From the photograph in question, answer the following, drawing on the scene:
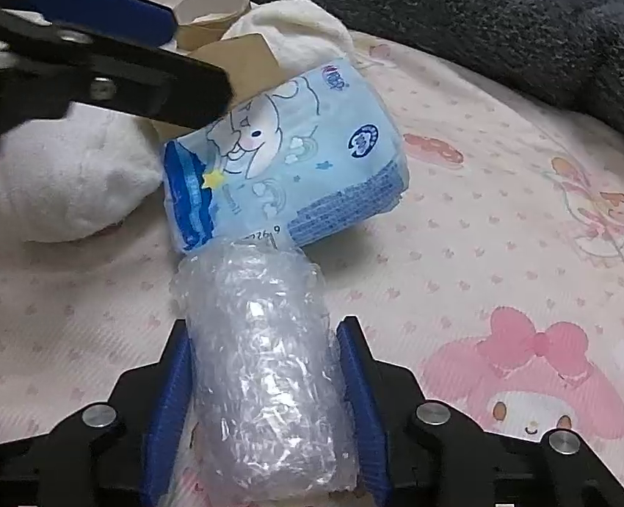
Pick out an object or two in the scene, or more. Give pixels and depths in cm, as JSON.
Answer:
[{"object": "bubble wrap roll", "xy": [266, 378], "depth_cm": 9.6}, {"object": "tissue pack", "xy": [282, 164], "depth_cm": 13.0}]

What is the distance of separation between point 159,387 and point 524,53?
0.724 ft

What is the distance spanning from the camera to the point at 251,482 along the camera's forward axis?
0.277 ft

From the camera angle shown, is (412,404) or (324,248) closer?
(412,404)

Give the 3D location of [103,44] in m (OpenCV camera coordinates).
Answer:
(-0.046, -0.047, 0.086)

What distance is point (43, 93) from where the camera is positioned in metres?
0.072

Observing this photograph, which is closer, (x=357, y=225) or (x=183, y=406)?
(x=183, y=406)

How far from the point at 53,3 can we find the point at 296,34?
0.109 m

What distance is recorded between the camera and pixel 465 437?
7.4 centimetres

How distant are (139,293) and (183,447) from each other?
51mm

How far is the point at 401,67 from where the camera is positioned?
237 millimetres

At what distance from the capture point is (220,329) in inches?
4.13

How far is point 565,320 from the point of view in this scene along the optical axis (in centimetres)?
13.7

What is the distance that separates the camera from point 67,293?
0.132 meters

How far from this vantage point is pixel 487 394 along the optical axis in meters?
0.123

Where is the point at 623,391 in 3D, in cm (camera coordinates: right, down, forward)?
(10.3, 4.7, 11.8)

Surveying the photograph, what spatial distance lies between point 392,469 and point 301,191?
0.254 ft
